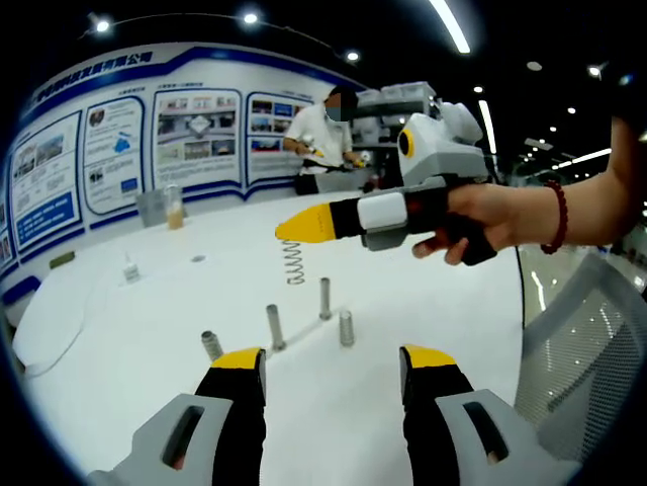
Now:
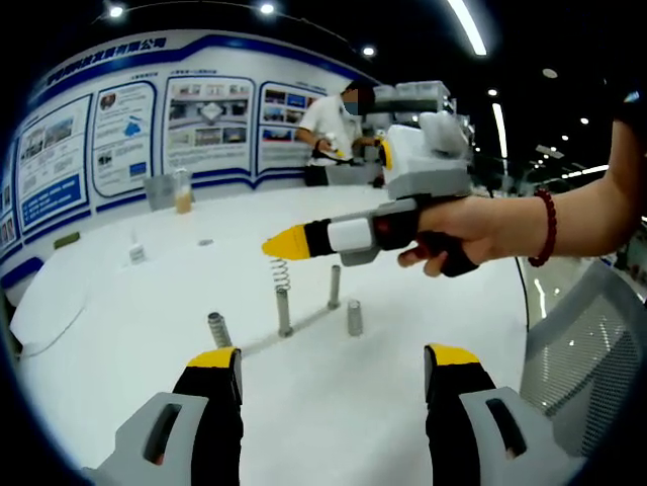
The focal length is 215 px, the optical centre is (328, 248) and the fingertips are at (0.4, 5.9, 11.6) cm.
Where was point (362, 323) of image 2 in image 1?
[354, 333]
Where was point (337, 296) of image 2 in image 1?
[328, 307]
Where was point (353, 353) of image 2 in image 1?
[346, 362]
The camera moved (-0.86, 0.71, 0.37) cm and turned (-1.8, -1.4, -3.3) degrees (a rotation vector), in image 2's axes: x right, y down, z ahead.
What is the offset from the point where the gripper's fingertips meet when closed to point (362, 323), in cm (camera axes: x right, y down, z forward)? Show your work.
In image 1: (354, 333)
Lens distortion: small
Corrected for the turn = (354, 333) rotated by (1.8, 1.4, 3.3) degrees = (354, 327)
Shift in x = 354 - 362 = -8 px, too small to triangulate
Depth by eye ≈ 24.7 cm
Right of the camera ≈ 4.1 cm
Down from the camera ≈ 9.2 cm
From the fingertips = (right, down, depth) - fingertips = (4.1, 9.2, 24.7) - (0.4, 5.9, 11.6) = (3.7, 3.3, 13.1) cm
If I closed now, would that point be between the fingertips? no
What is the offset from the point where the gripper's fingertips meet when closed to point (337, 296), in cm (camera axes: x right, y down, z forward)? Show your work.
In image 1: (328, 307)
Lens distortion: small
Corrected for the turn = (328, 307) rotated by (1.8, 1.4, 3.3) degrees = (330, 300)
Shift in x = 330 - 337 = -7 px, too small to triangulate
Depth by eye ≈ 27.0 cm
Right of the camera = (x - centre x) · depth / focal length = (337 - 328) · 27.0 / 215 = 1.1 cm
Down from the camera = (y - centre y) · depth / focal length = (296 - 248) · 27.0 / 215 = 6.0 cm
From the fingertips = (right, down, depth) - fingertips = (1.1, 6.0, 27.0) - (0.4, 5.9, 11.6) = (0.7, 0.1, 15.4) cm
If I closed now, would that point be between the fingertips? no
